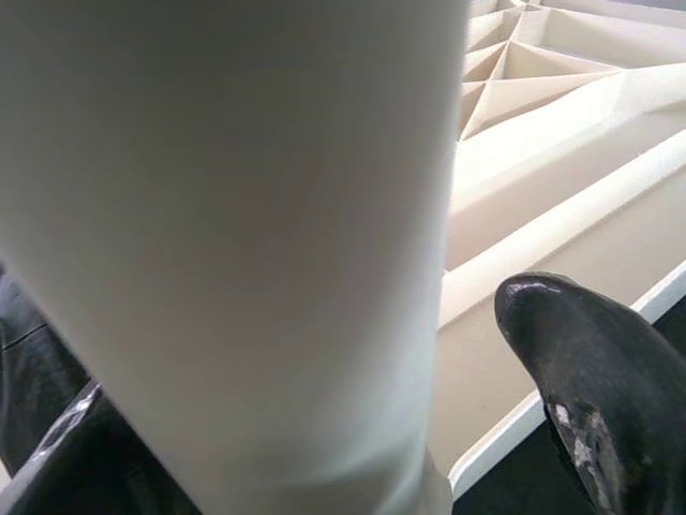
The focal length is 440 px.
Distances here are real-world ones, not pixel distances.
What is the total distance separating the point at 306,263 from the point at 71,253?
0.145 feet

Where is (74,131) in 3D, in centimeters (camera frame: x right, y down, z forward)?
(-4.7, -2.1, 7.5)

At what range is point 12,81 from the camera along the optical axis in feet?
0.211

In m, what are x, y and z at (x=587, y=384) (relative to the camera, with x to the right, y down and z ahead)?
(0.038, 0.020, 0.067)

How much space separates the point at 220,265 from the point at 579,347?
5.9cm

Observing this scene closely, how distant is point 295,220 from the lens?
0.213 ft

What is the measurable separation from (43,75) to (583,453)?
96mm

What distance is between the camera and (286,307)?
0.221 feet

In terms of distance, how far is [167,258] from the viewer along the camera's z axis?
0.219 feet

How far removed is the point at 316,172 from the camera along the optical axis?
2.62 inches

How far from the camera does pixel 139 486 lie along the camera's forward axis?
0.063 meters

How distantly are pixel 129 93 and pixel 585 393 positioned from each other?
0.270 ft

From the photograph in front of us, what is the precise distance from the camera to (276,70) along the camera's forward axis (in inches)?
2.55

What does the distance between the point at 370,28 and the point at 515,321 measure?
0.203 ft

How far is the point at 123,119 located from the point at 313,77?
0.030 m

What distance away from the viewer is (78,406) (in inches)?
3.11

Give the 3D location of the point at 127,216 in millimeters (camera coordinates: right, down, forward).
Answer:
(-37, -6, 75)

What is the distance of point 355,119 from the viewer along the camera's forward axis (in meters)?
0.072
